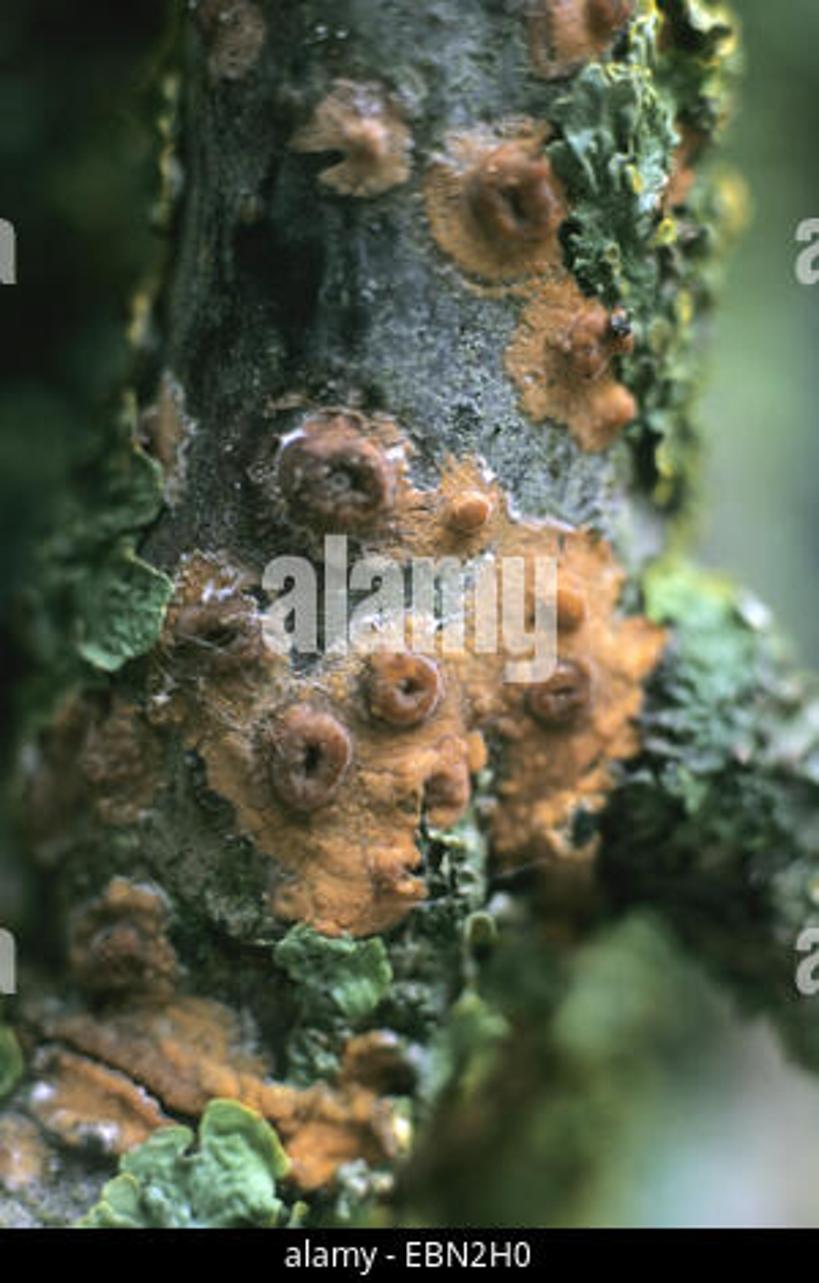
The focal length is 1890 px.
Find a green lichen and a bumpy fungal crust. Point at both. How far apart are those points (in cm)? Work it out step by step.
Green lichen: at (102, 566), depth ≈ 8.4 cm
Bumpy fungal crust: at (421, 722), depth ≈ 7.8 cm
Offset in the image plane ≈ 1.6 cm
Depth offset = 8.4 − 7.8 = 0.6 cm
Distance = √(offset in the image plane² + depth offset²) = √(1.6² + 0.6²) = 1.7 cm
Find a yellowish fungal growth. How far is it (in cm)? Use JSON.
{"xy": [197, 1076], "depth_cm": 8.0}
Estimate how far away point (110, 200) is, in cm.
10.5
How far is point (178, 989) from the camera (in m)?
0.08
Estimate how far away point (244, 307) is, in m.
0.08
